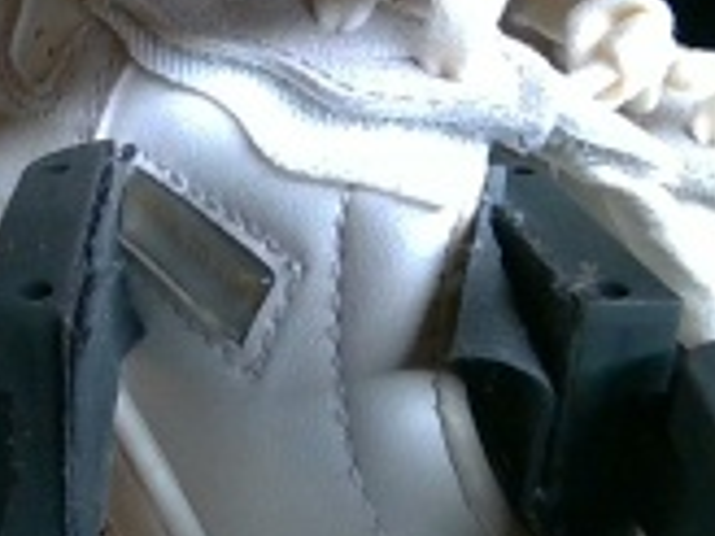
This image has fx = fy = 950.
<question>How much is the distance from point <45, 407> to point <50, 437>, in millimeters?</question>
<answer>3 mm.</answer>
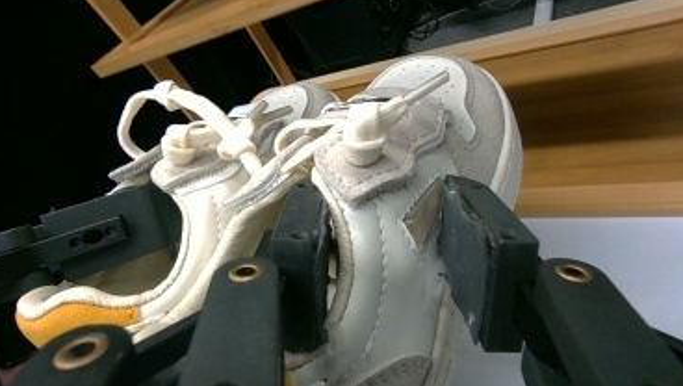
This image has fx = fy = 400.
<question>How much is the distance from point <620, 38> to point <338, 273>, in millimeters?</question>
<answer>398 mm.</answer>
